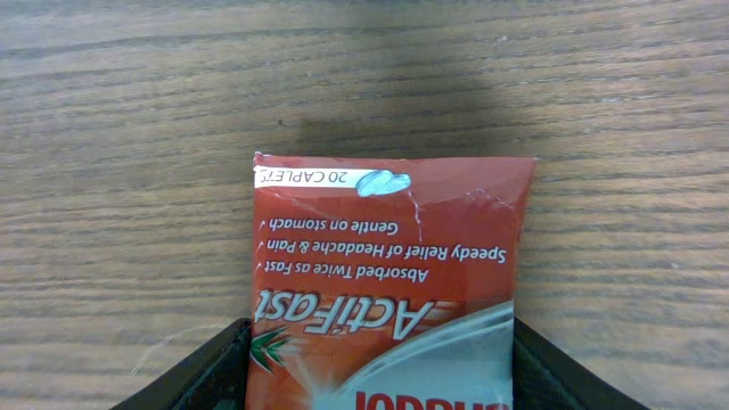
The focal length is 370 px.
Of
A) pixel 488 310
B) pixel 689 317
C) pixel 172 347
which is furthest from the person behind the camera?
pixel 172 347

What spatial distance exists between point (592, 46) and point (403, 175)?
96 mm

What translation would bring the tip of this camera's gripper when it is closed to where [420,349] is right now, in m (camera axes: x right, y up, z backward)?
(0.011, 0.006, 0.023)

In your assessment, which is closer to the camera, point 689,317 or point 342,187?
point 342,187

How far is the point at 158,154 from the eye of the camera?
14.1 centimetres

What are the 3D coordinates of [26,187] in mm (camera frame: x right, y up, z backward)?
(-137, 7, -147)

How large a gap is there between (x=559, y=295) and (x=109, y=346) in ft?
0.516

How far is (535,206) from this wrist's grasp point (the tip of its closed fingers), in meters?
0.069

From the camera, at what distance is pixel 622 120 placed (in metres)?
0.120

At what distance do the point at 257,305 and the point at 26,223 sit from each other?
132 mm

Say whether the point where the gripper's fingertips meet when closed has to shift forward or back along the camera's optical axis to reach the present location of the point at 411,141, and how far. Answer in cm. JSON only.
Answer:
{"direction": "forward", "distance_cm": 3.3}

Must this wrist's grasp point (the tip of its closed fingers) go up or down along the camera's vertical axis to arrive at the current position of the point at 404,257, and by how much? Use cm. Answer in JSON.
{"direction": "up", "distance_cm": 2.3}

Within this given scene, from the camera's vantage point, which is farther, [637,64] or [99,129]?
[99,129]

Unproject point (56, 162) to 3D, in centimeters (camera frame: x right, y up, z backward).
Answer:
(-12.5, 1.7, -14.6)

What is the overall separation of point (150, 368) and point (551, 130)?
16.2 centimetres

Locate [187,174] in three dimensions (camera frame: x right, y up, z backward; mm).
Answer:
(-68, 12, -138)

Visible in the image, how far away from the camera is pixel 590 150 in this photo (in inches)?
4.71

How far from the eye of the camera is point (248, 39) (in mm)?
142

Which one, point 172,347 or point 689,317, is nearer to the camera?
point 689,317

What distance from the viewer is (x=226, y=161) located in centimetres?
13.7

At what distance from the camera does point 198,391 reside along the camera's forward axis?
65 mm

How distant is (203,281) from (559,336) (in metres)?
0.121

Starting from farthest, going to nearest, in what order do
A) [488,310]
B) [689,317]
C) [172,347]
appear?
[172,347]
[689,317]
[488,310]

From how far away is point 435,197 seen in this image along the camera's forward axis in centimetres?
7.5

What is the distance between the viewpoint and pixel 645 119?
0.119m

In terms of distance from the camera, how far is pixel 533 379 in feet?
0.240

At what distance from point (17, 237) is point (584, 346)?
210mm
